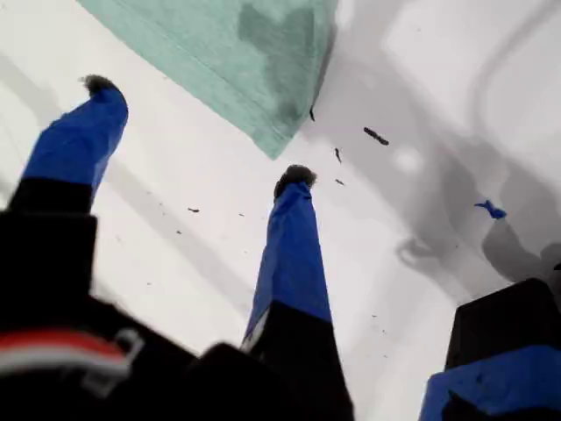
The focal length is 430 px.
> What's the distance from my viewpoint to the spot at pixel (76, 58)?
31.5cm
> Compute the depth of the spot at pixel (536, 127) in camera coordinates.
19.1cm
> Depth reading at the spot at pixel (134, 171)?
33.5cm
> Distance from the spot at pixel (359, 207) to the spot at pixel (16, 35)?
30.7cm
